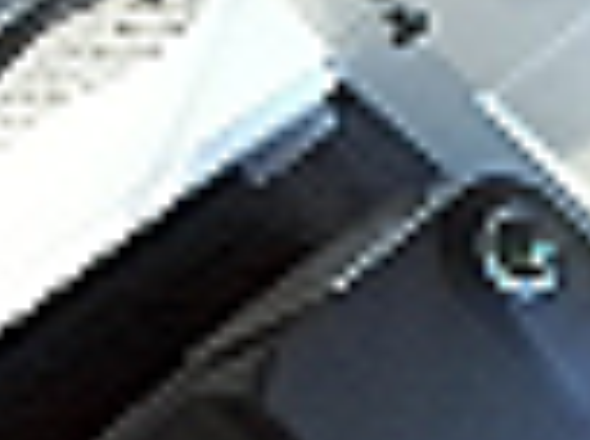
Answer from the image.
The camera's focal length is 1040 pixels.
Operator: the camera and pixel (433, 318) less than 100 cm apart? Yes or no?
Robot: yes
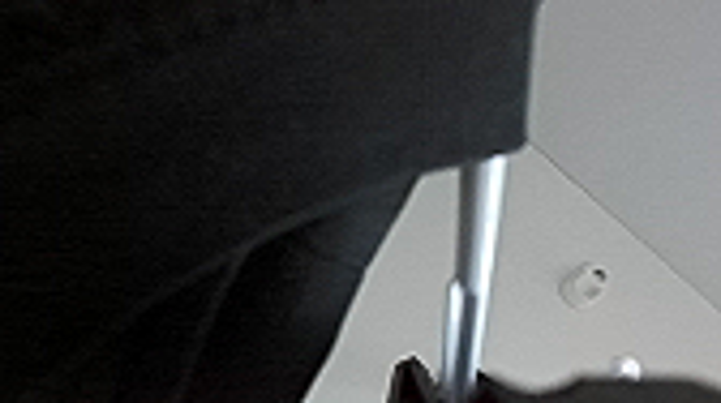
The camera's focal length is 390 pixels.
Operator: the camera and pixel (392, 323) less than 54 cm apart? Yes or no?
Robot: yes
